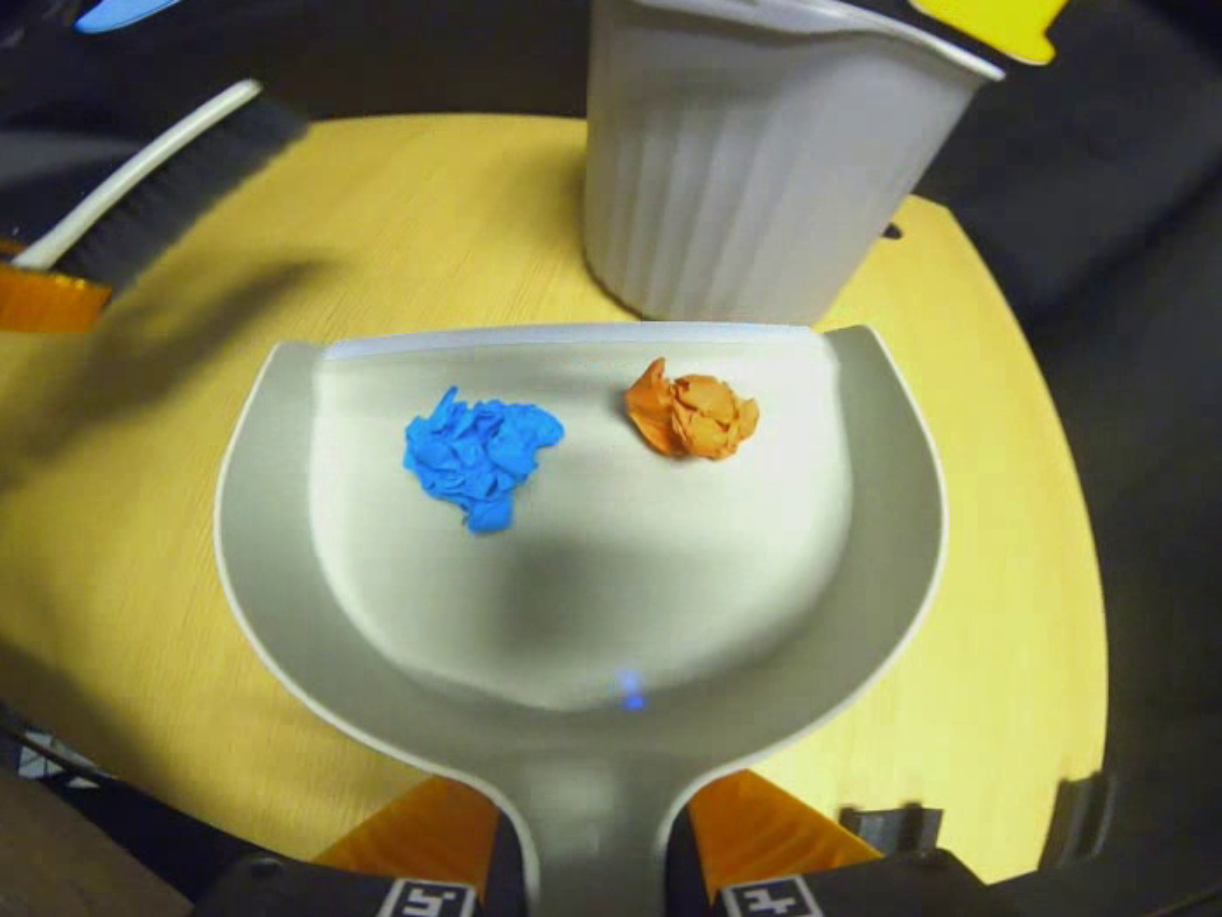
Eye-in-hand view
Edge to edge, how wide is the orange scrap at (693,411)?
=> 4.1 centimetres
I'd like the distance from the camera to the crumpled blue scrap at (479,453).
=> 17.7 centimetres
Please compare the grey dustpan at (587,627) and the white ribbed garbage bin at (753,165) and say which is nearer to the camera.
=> The grey dustpan
